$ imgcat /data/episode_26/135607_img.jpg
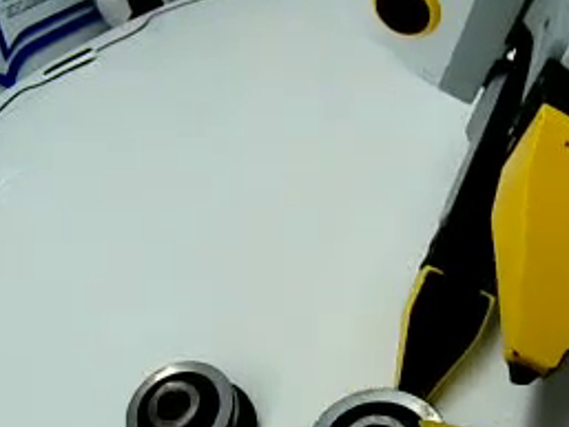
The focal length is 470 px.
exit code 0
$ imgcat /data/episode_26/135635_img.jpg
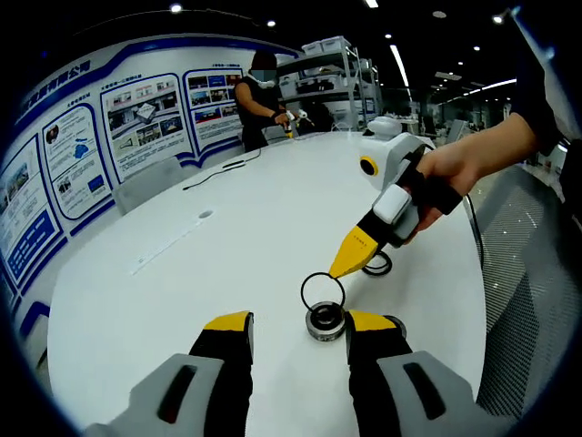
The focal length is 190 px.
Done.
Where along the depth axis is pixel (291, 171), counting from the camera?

That's 66.2 cm.

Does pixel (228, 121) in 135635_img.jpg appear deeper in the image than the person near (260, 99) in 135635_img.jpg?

yes

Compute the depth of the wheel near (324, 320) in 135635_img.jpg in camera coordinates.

17.1 cm.

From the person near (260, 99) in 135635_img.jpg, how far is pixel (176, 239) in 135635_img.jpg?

Best guess: 137.2 cm.

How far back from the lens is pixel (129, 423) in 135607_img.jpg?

Approximately 14.2 cm.

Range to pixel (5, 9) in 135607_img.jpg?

181.4 cm from the camera.

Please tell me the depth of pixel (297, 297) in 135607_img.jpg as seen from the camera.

19.8 cm.

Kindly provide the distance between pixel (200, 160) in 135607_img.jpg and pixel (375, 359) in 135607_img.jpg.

My estimate is 21.2 cm.

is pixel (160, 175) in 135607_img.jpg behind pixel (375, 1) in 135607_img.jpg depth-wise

yes

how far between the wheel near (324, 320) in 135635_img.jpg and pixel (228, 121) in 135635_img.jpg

Just about 261.1 cm.

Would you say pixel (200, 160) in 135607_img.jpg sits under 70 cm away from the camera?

yes

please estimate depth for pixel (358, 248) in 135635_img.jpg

The depth is 15.5 cm.

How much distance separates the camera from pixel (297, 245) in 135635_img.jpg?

I'd say 31.1 cm.

